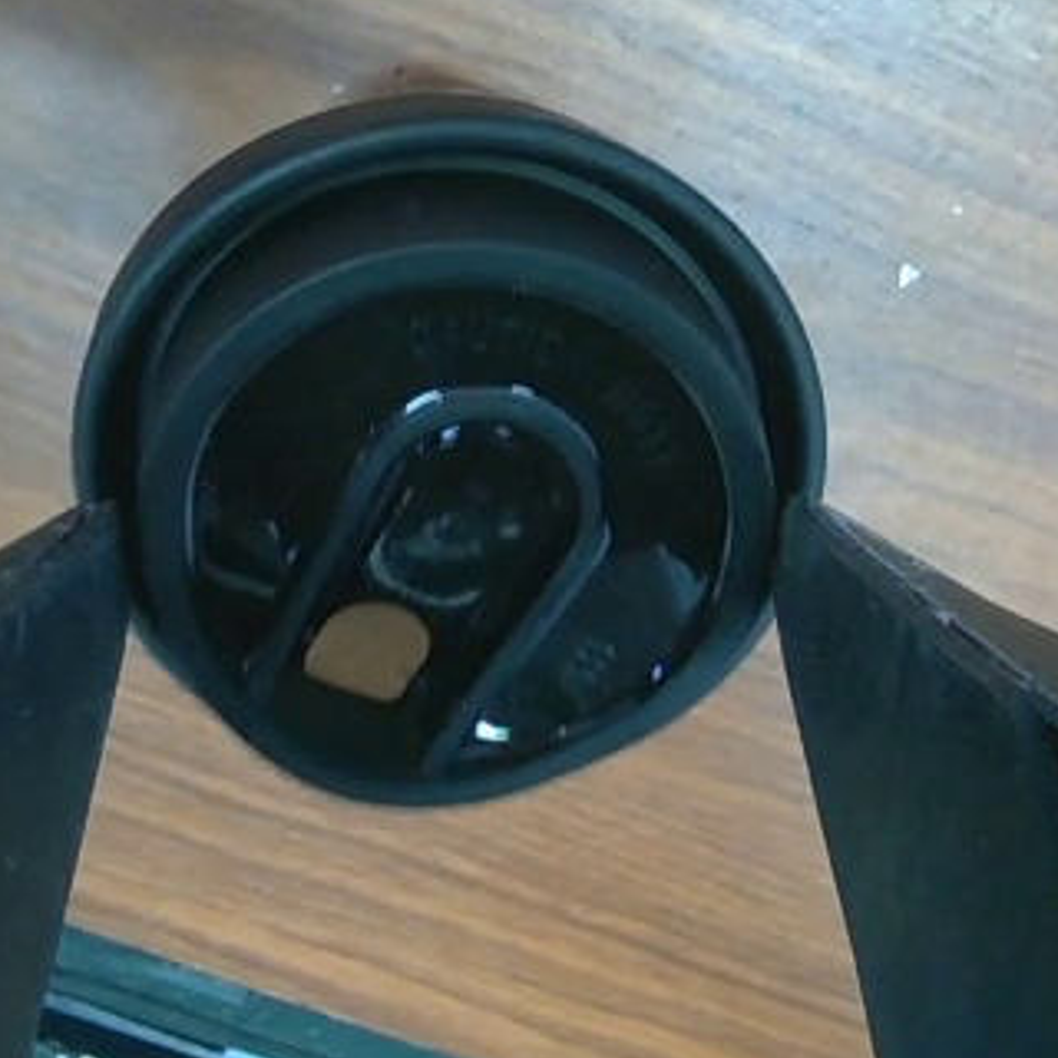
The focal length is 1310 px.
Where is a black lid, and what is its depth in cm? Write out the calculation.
Pixel: (451, 411)
Endpoints: (137, 578), (780, 290)
Size in pixels = sqrt((780 - 137)**2 + (578 - 290)**2) = 705 px
Real size ~ 8.2 cm
Depth = focal length * real size / size in pixels = 1310 * 8.2 / 705 = 15.2 cm
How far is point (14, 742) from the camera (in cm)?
11.3
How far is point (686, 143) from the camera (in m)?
0.24
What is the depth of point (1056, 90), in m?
0.24
